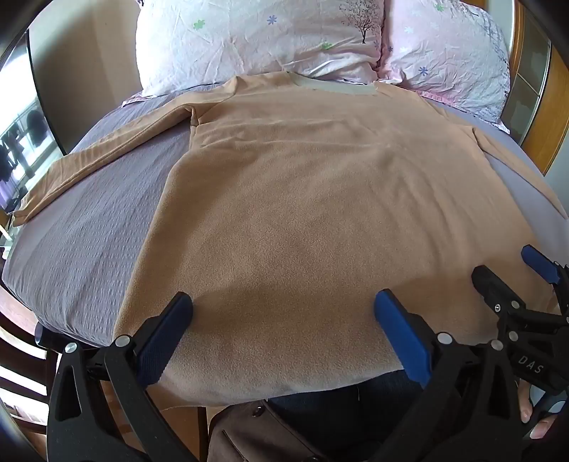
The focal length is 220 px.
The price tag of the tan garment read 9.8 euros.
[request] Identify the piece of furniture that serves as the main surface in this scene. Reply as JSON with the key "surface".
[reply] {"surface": "bed"}
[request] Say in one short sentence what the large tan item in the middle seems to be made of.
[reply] It seems to be made of soft fabric, possibly fleece.
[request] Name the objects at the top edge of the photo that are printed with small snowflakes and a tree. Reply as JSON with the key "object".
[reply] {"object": "pillows"}
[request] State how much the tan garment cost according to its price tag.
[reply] 9.8 euros
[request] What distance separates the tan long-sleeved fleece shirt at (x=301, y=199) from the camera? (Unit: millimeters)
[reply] 155
